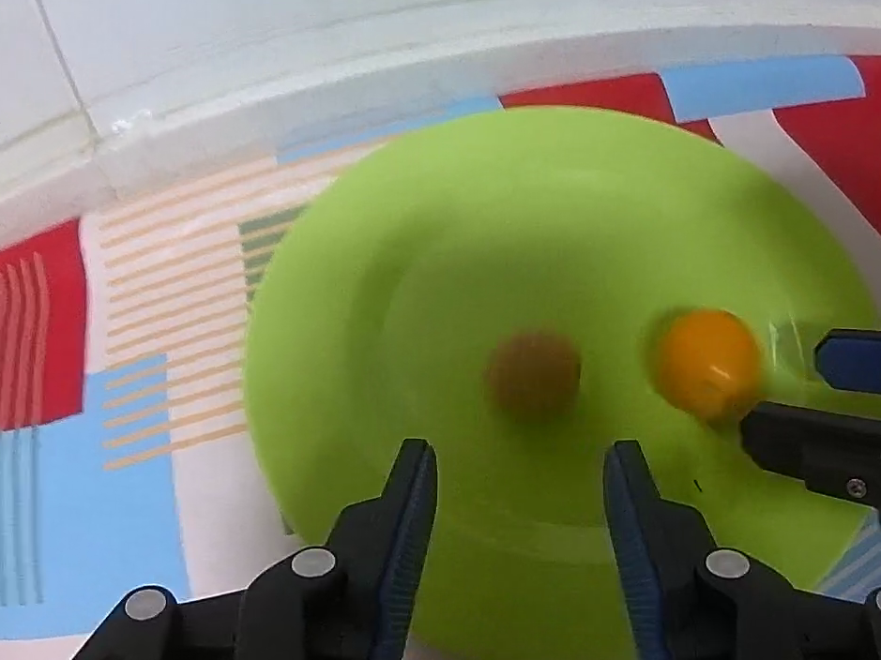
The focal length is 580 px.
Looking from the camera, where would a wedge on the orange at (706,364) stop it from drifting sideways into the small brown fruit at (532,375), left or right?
Left
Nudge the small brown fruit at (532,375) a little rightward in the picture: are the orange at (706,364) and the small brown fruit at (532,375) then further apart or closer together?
Closer together
